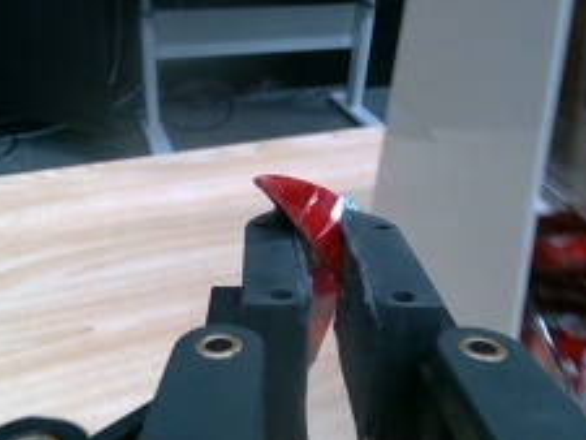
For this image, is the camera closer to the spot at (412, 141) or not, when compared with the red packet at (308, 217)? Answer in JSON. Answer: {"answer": false}
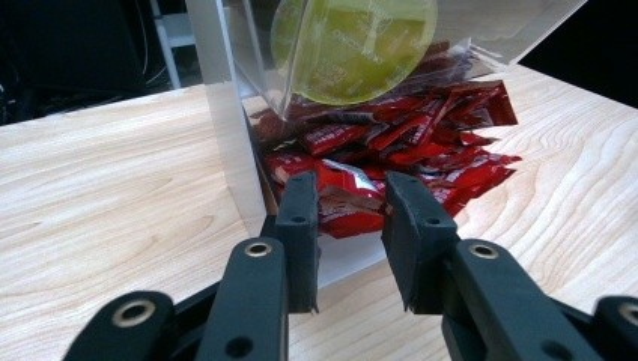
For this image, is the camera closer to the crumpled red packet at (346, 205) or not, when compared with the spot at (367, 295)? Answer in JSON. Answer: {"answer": true}
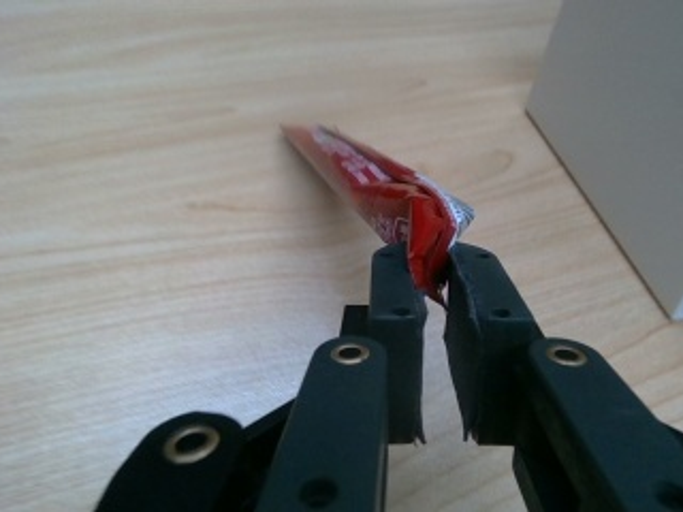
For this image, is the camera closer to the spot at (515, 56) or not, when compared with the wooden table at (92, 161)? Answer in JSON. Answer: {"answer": false}
